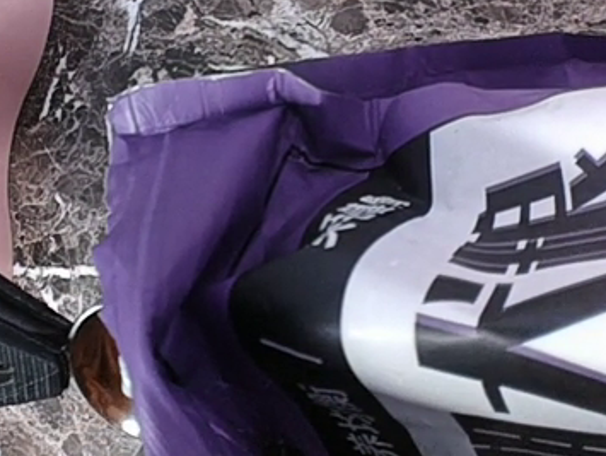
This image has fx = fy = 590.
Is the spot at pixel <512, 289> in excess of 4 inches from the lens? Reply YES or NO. NO
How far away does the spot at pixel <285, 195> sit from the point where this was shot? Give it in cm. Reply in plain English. The distance between the lens and the spot at pixel <285, 195> is 11.3 centimetres.
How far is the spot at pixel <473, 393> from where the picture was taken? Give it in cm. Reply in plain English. From the viewpoint of this photo, the spot at pixel <473, 393> is 7.3 centimetres away.
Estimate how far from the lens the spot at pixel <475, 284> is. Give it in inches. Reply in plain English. Along the camera's viewing axis, the spot at pixel <475, 284> is 3.0 inches out.
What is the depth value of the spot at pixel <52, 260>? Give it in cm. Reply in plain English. From where the picture was taken, the spot at pixel <52, 260> is about 29.9 centimetres away.
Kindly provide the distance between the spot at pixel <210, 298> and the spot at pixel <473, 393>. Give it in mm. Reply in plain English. Between the spot at pixel <210, 298> and the spot at pixel <473, 393>, the distance is 43 millimetres.
